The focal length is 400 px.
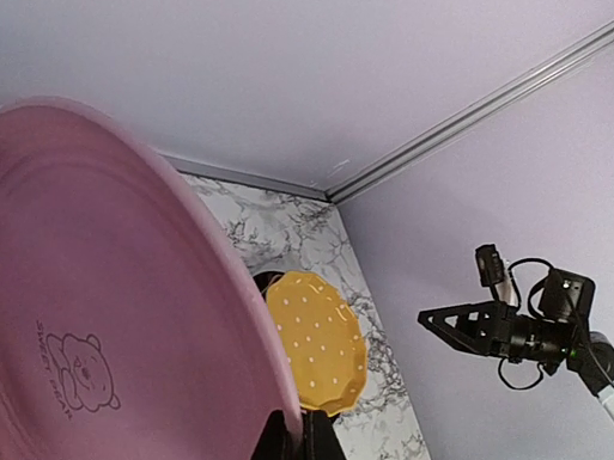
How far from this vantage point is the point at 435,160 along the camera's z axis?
0.790m

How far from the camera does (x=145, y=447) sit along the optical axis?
5.08 inches

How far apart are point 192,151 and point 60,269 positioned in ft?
1.431

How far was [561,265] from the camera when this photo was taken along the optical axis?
2.098 ft

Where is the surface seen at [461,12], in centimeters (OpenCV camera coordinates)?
(20.6, -28.4, 45.2)

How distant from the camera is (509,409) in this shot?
2.188 ft

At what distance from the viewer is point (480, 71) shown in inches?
24.14

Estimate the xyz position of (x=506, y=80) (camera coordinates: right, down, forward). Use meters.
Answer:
(0.385, -0.282, 0.673)

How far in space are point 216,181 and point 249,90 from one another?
15.7cm

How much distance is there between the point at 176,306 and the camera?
4.41 inches

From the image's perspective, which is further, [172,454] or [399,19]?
[399,19]

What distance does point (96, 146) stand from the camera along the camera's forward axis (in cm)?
10.5

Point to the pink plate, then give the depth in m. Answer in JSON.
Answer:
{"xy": [84, 317], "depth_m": 0.132}

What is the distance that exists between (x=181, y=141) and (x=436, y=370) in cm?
63.4

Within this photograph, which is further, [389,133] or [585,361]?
[389,133]

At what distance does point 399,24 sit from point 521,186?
0.421 meters

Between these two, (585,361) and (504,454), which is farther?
(504,454)

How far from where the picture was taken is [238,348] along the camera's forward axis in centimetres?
10.1
